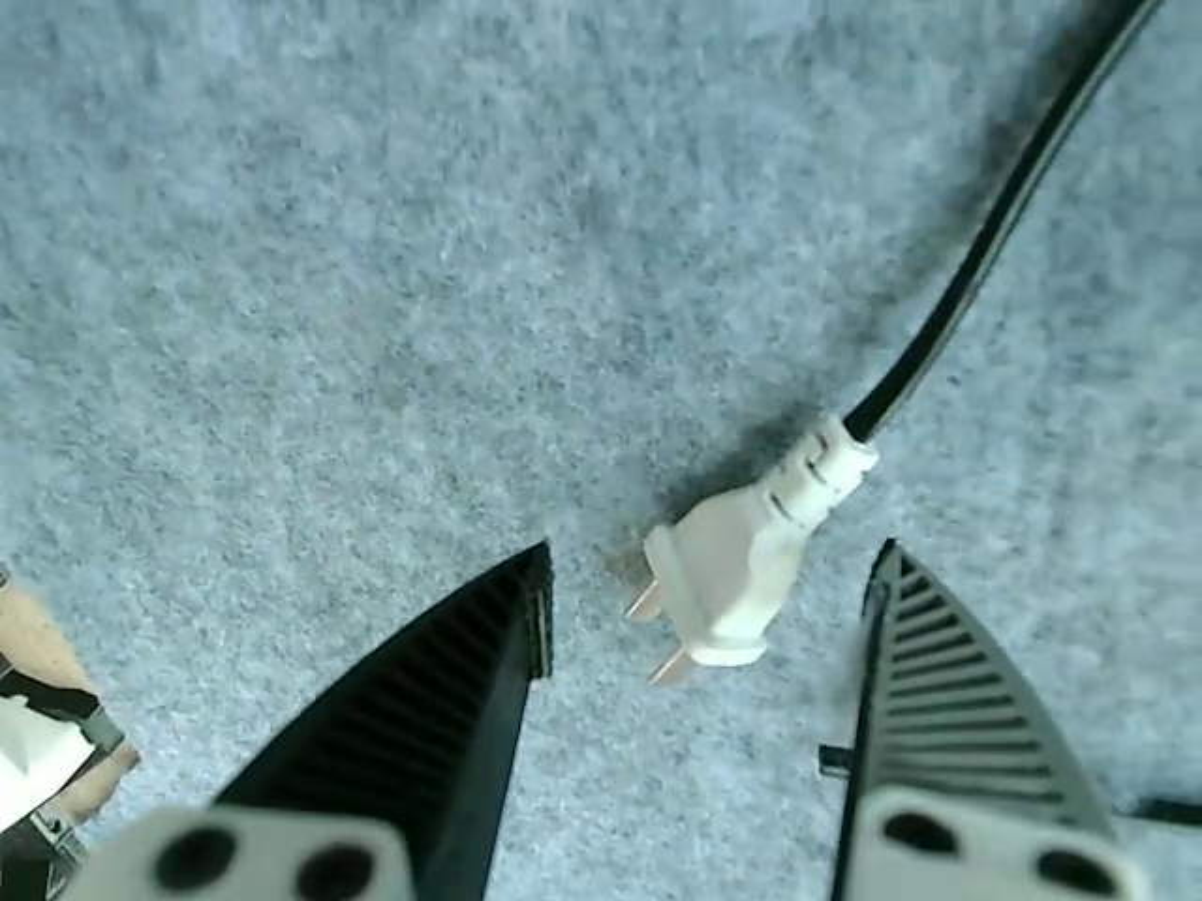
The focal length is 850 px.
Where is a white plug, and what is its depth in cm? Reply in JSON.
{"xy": [727, 562], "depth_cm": 12.7}
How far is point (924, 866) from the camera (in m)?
0.070
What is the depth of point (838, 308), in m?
0.114
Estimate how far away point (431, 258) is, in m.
0.125
